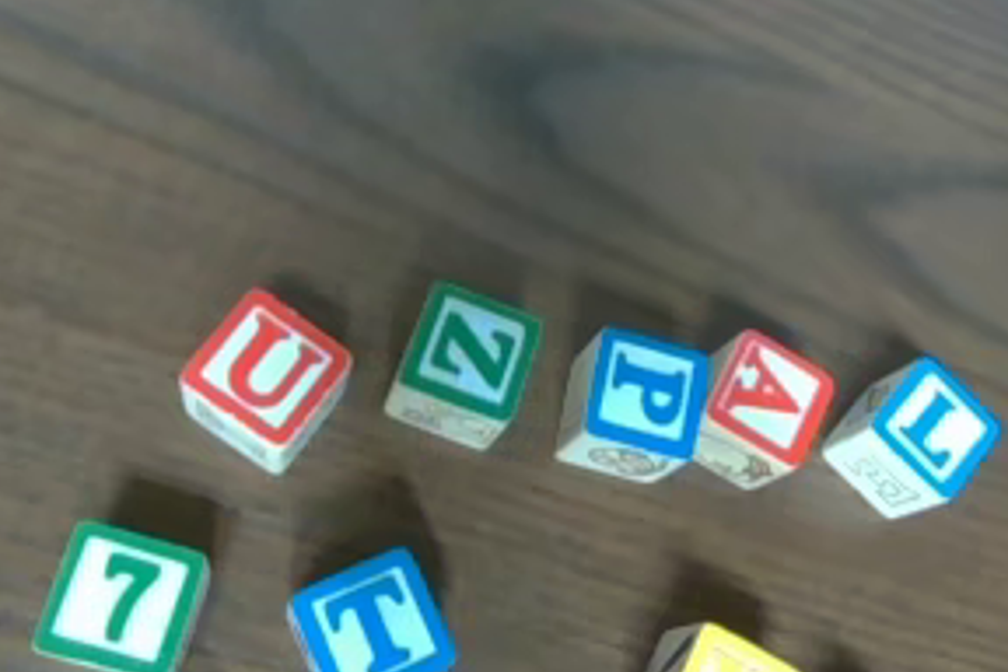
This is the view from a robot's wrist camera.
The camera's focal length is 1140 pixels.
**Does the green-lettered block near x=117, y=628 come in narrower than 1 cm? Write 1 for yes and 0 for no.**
0

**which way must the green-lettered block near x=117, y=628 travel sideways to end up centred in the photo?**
Right.

